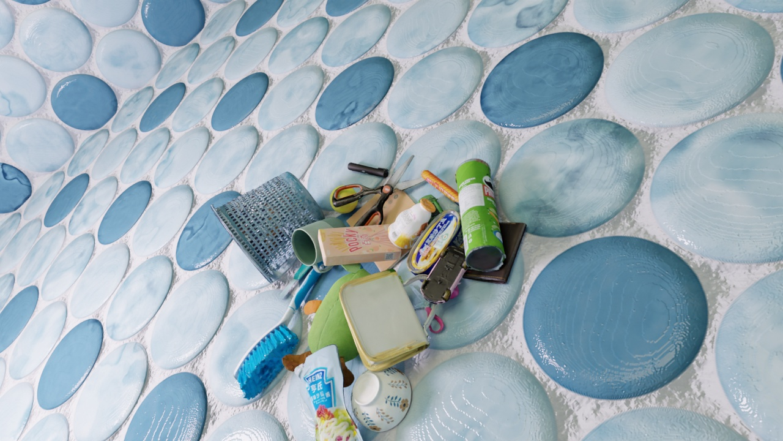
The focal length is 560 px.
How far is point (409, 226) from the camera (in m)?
1.081
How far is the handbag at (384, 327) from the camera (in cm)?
100.5
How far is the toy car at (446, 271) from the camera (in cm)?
101.3
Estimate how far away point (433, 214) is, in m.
1.131
